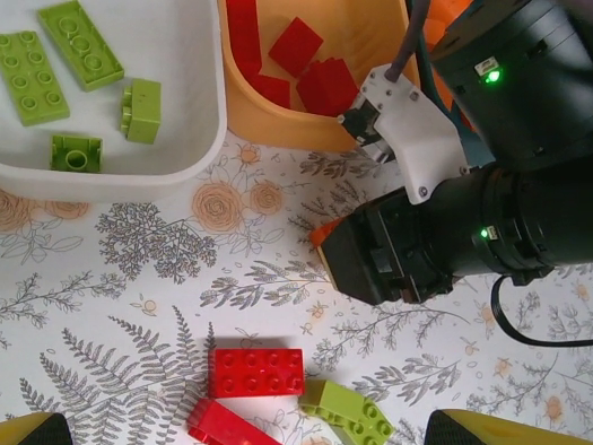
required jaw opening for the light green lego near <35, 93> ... 3.1 centimeters
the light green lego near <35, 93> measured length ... 6.6 centimeters
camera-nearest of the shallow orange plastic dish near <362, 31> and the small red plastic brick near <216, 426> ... the small red plastic brick
